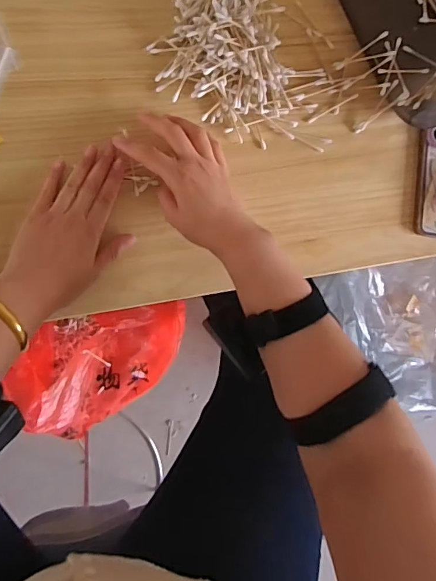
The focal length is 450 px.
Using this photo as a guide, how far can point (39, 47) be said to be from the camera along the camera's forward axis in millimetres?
420

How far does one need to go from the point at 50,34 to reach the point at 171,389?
765mm

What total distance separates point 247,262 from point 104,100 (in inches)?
9.13

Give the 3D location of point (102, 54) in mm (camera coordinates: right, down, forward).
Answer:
(-126, -255, 441)

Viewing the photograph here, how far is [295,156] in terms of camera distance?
51.0 cm

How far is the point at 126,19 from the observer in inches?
17.39

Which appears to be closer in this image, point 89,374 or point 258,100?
point 258,100

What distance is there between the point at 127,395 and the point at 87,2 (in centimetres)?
66.0

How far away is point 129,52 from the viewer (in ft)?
1.473

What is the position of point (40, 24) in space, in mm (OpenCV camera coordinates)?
(-186, -280, 417)

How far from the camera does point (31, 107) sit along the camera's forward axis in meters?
0.429

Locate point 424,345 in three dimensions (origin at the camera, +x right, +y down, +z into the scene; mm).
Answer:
(447, 104, 1094)

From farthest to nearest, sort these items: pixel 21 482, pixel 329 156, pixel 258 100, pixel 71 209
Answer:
pixel 21 482 → pixel 329 156 → pixel 258 100 → pixel 71 209

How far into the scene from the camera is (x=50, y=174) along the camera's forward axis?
43.5 centimetres

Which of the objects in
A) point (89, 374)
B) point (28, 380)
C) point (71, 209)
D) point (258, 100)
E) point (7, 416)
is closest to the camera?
point (7, 416)

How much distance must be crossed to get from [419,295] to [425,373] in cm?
17.7

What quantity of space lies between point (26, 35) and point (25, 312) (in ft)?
0.936

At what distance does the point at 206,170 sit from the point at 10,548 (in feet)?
1.469

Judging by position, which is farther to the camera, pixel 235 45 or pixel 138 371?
pixel 138 371

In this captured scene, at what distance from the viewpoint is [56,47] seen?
42.6cm

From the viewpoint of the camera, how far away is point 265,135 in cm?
49.8

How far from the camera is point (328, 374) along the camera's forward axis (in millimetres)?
369

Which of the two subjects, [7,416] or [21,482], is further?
[21,482]
